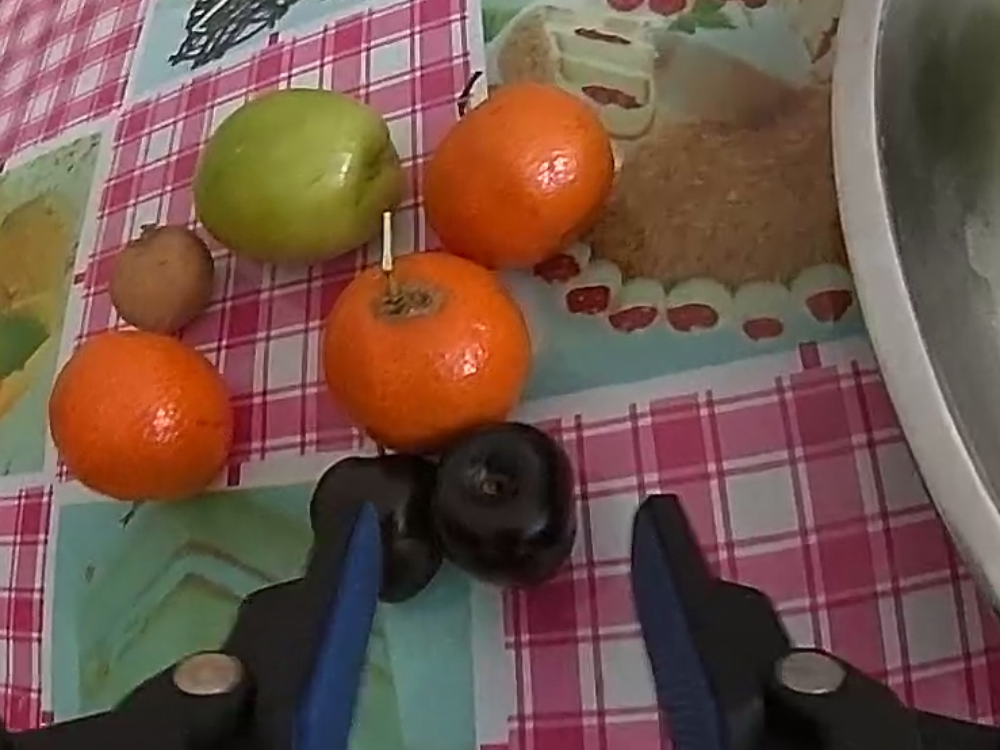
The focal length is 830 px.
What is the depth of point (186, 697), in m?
0.073
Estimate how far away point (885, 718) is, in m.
0.067
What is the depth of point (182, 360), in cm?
15.9
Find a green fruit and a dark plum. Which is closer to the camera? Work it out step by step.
Green fruit: at (299, 175), depth ≈ 16.2 cm
Dark plum: at (504, 505), depth ≈ 12.7 cm
Comparison: 12.7 < 16.2
Closer to the camera: dark plum
